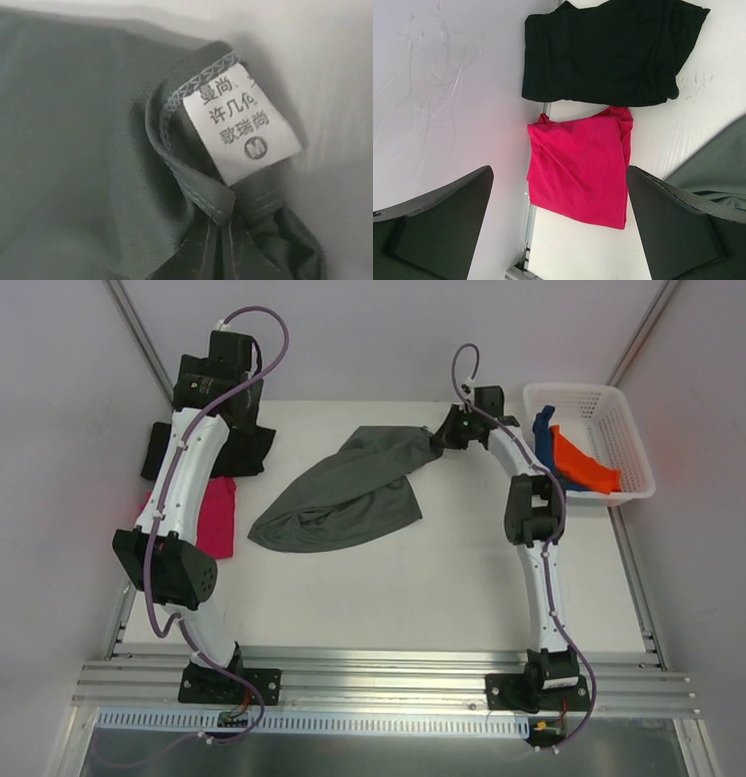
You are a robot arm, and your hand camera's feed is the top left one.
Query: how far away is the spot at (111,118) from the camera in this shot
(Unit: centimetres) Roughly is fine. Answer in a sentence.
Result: Relative to the camera, the spot at (111,118) sits at a depth of 17 centimetres.
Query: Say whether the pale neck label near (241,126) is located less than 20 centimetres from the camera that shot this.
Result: yes
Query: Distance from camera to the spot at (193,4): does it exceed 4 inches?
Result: yes
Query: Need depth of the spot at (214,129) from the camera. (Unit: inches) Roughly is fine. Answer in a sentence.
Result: The spot at (214,129) lies at roughly 6 inches from the camera.
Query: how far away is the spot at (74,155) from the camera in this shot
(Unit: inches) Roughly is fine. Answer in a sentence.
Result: Measured from the camera, the spot at (74,155) is 8 inches away.
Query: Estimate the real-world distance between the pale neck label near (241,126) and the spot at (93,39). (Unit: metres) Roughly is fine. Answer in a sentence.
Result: As the crow flies, the pale neck label near (241,126) to the spot at (93,39) is 0.08 metres.
